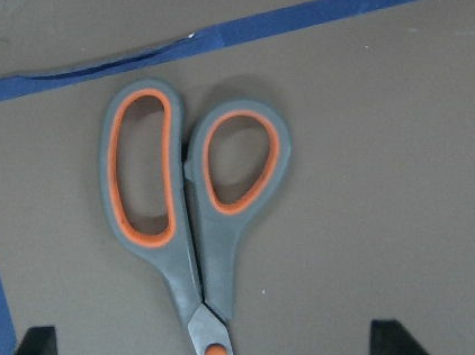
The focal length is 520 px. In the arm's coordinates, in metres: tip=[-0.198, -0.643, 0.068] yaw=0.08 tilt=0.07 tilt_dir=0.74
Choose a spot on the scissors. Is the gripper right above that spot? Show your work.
Scissors: at (217, 240)
Where the gripper would land: (194, 278)
Error right in the picture ≈ 0.010 m
Error up in the picture ≈ 0.015 m
Picture right, in the arm's axes = (cos(yaw), sin(yaw)) = (cos(0.08), sin(0.08)) = (0.997, 0.080)
Picture up, in the arm's axes = (-sin(yaw), cos(yaw)) = (-0.080, 0.997)
Move = error right × picture right + error up × picture up = 0.010 × (0.997, 0.080) + 0.015 × (-0.080, 0.997) = (0.009, 0.016) m
Goal = tip + move = (-0.198, -0.643) + (0.009, 0.016) = (-0.189, -0.627) m
Length of the move = √(0.009² + 0.016²) = 0.018 m
Lined up (within 0.02 m)? 0.018 < 0.02, so yes
